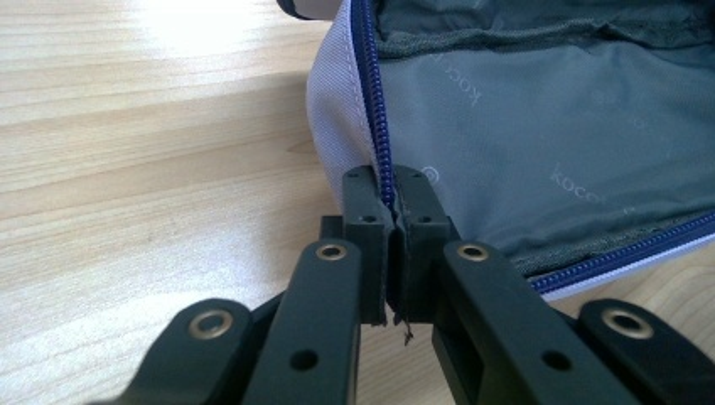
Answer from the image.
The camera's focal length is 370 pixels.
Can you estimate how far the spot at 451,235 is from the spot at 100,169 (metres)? approximately 0.173 metres
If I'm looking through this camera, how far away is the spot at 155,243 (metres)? approximately 0.167 metres
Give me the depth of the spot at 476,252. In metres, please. approximately 0.076 metres
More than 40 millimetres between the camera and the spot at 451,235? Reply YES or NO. YES
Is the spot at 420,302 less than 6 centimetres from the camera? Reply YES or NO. NO
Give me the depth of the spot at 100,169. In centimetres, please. approximately 17.4 centimetres
